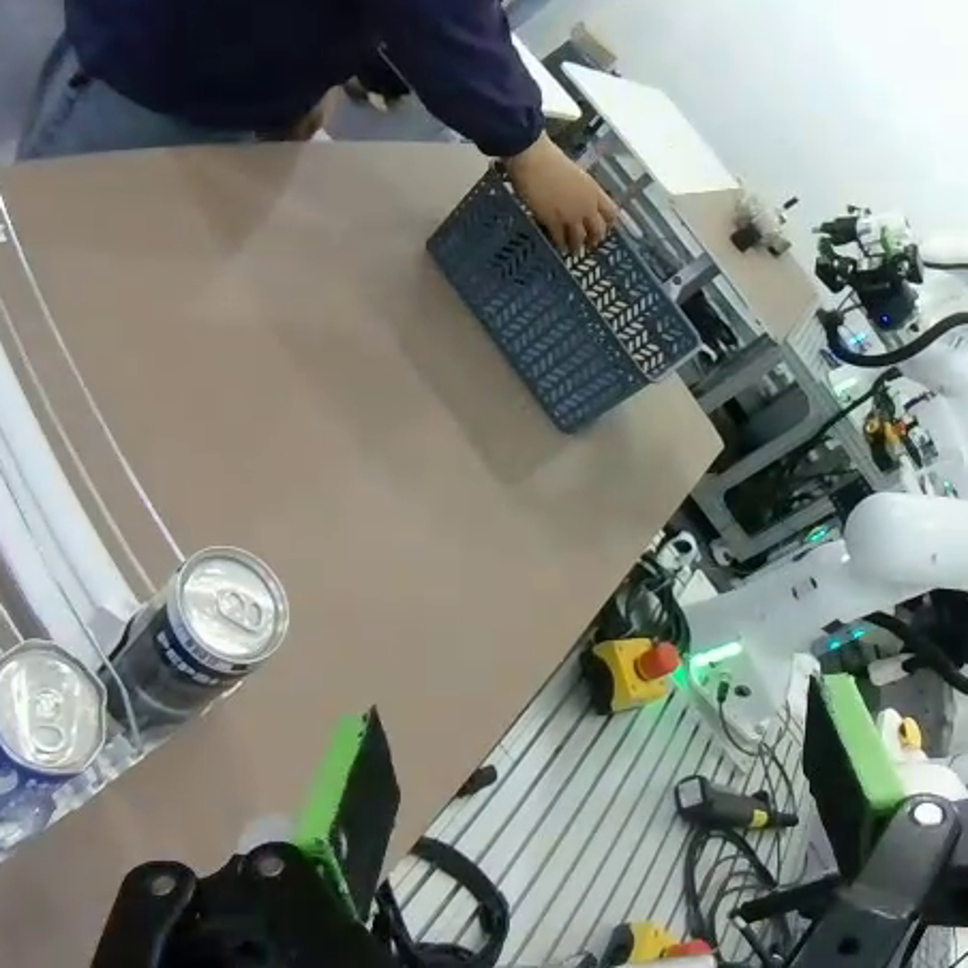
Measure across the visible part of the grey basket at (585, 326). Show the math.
True span ≈ 28.6 cm
Opposite edges: (480, 181), (635, 391)
Span in the image = √((635 - 480)² + (391 - 181)²) = 261 px
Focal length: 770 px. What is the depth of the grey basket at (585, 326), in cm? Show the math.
Depth = focal length × true span / span in the image = 770 × 28.6 / 261 = 84.4 cm
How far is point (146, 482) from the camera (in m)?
0.456
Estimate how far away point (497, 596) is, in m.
0.661
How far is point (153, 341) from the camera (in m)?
0.508
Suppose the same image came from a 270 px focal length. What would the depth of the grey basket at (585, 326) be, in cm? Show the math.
Depth = focal length × true span / span in the image = 270 × 28.6 / 261 = 29.6 cm
